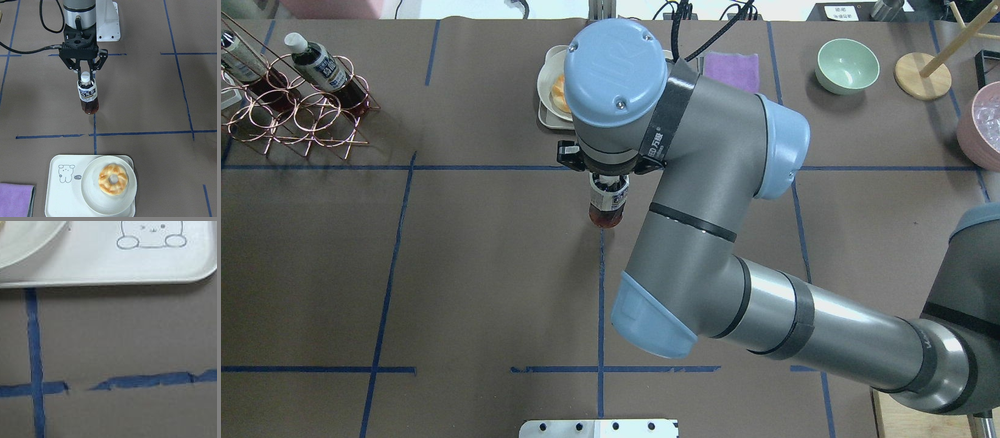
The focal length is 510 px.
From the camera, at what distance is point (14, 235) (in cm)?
43.8

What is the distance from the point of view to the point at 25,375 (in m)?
0.414

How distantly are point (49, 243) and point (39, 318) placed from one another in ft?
0.223

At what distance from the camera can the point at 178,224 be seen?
459 mm

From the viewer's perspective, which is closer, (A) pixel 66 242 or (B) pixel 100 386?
(B) pixel 100 386

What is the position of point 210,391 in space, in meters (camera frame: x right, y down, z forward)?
(0.082, 0.050, 0.424)

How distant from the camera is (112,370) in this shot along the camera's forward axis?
16.58 inches

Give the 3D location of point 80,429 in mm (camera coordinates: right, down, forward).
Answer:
(-22, 80, 407)

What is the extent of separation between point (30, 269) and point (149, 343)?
11.9 cm

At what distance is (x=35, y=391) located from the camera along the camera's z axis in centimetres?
41.2

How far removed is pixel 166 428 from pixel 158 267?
13.6 cm

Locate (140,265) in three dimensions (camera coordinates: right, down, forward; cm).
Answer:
(2.7, -5.5, 44.5)

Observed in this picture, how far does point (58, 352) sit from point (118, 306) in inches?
2.54

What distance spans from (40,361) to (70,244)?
107mm

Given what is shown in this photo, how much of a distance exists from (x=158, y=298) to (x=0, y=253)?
140 millimetres

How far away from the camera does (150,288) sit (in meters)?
0.443

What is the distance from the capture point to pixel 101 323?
0.431 m

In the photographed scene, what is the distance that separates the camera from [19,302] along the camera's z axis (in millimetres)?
430

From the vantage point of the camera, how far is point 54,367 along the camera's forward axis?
0.418 meters
